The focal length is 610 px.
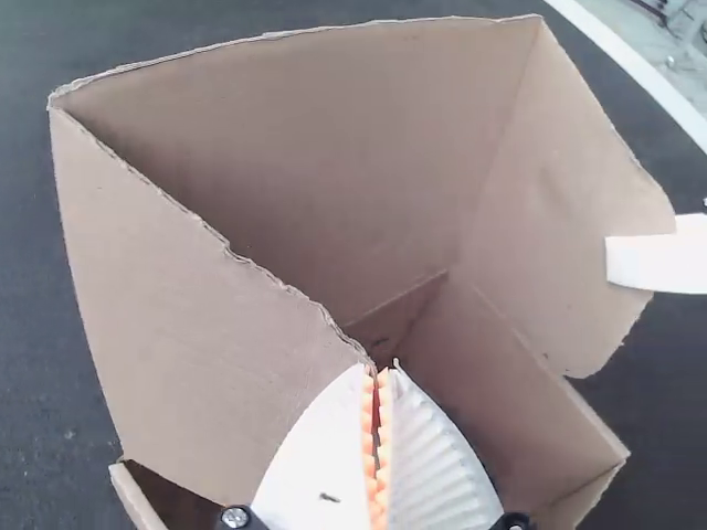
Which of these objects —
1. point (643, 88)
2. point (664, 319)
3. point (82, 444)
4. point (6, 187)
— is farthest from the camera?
point (643, 88)

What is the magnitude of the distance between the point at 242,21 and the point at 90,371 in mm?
404

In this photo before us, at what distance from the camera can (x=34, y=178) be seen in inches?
14.43

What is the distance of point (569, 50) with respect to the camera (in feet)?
2.284

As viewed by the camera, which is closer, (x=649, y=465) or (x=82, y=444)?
(x=82, y=444)

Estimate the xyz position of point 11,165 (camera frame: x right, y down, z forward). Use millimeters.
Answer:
(-276, -83, 368)

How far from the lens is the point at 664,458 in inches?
13.71

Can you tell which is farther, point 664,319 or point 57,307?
point 664,319

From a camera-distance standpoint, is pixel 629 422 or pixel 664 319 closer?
pixel 629 422

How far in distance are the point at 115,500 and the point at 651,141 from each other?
61.2cm

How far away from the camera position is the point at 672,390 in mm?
387

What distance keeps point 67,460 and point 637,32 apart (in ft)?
11.786

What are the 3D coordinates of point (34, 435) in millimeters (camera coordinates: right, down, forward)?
(-182, 84, 260)

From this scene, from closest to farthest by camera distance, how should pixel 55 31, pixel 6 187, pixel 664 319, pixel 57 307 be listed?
pixel 57 307
pixel 6 187
pixel 664 319
pixel 55 31

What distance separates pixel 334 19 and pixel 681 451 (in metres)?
0.527

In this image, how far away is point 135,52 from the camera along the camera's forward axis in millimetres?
485

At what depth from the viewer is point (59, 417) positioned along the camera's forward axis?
27.2cm

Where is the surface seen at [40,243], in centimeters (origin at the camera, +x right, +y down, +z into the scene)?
(-22.0, -2.1, 33.5)

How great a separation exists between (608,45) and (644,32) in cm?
287.0

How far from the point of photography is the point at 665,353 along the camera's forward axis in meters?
0.408

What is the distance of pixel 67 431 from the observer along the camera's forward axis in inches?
10.58

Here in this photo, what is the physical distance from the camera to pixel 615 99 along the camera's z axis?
64.1 cm

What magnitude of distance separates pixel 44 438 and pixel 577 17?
0.876 m
